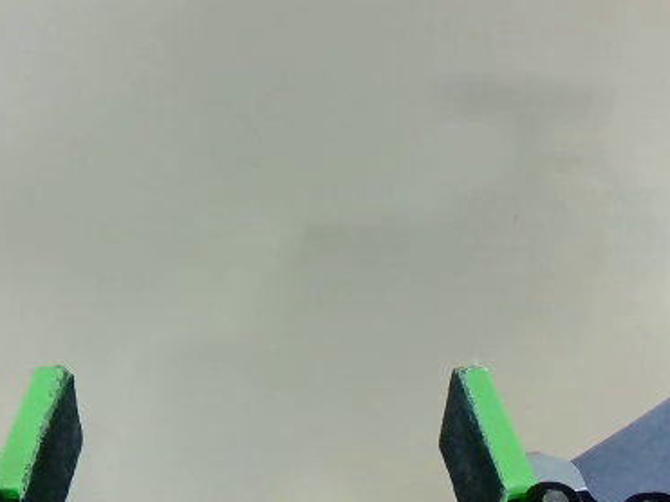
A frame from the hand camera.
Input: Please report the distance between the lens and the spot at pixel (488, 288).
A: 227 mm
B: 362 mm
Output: B: 362 mm
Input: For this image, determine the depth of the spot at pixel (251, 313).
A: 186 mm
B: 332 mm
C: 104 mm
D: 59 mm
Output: B: 332 mm
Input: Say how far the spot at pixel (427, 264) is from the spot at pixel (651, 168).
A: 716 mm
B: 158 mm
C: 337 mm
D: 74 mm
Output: B: 158 mm
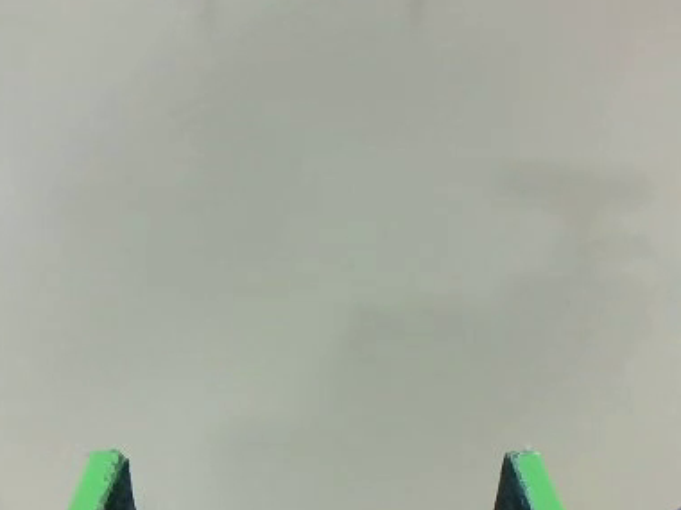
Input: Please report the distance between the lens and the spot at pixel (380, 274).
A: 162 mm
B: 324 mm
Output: B: 324 mm
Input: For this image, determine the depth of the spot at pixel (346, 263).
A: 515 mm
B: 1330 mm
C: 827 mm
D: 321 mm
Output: D: 321 mm
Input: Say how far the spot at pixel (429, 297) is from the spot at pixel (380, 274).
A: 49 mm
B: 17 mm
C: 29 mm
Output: C: 29 mm
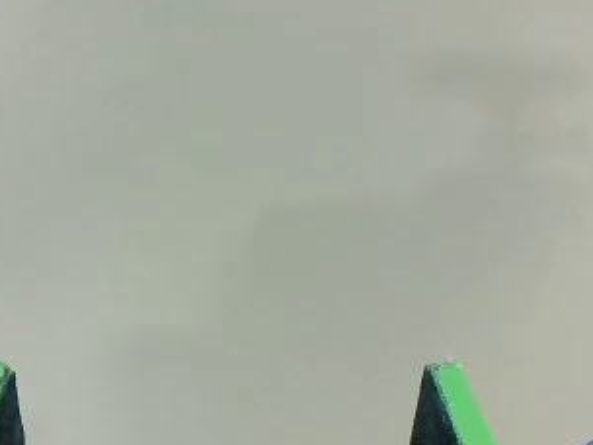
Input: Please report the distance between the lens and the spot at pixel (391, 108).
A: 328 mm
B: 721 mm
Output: A: 328 mm
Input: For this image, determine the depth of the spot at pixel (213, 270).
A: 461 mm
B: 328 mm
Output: B: 328 mm
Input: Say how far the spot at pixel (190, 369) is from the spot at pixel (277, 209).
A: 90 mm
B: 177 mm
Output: A: 90 mm
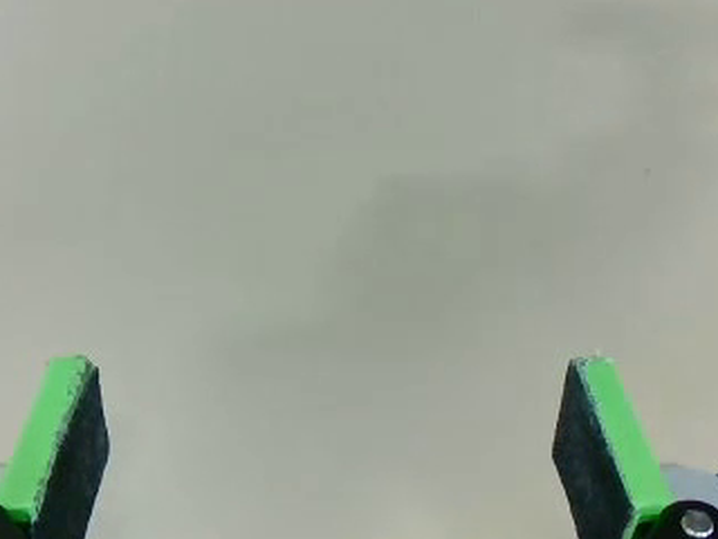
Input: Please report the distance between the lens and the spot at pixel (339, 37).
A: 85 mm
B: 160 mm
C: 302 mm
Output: C: 302 mm
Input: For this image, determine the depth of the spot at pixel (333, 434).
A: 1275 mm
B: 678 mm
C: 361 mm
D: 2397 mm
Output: C: 361 mm
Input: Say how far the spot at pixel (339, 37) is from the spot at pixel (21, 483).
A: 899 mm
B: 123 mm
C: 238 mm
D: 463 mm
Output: C: 238 mm
